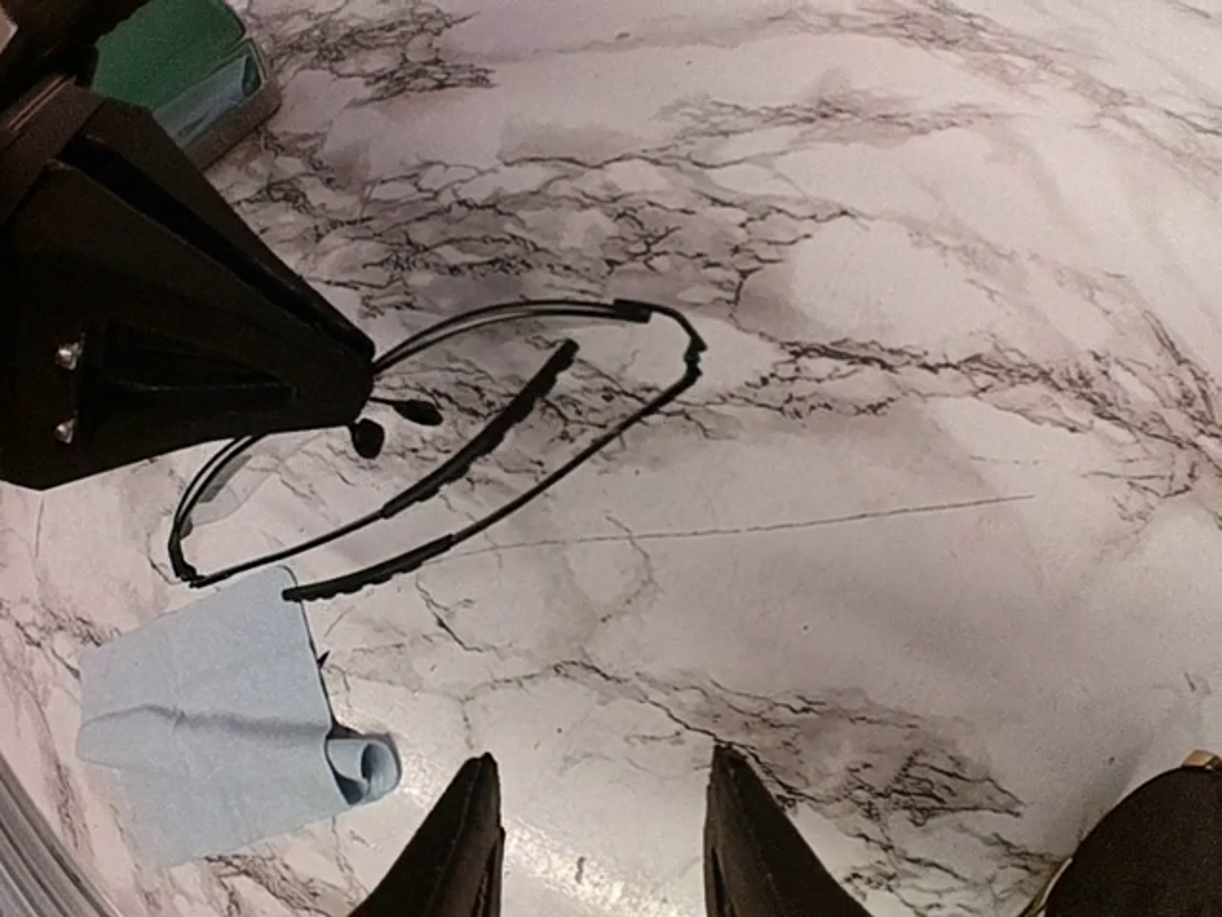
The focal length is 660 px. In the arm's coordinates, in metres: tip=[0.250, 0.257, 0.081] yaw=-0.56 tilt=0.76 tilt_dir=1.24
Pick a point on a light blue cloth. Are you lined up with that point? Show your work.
Light blue cloth: at (205, 705)
Spot straight below the gripper: (661, 727)
Error right in the image ≈ -0.157 m
Error up in the image ≈ -0.005 m (measured in the arm's xy plane; from this camera angle, the point appears above the landing spot)
Image right, in the arm's axes = (cos(yaw), sin(yaw)) = (cos(-0.56), sin(-0.56)) = (0.847, -0.531)
Image up, in the arm's axes = (-sin(yaw), cos(yaw)) = (0.531, 0.847)
Move = error right × image right + error up × image up = -0.157 × (0.847, -0.531) + (-0.005) × (0.531, 0.847) = (-0.136, 0.079) m
Target = tip + move = (0.250, 0.257) + (-0.136, 0.079) = (0.114, 0.336) m
Distance to move = √((-0.136)² + 0.079²) = 0.157 m
Lined up (within 0.02 m)? 0.157 ≥ 0.02, so no
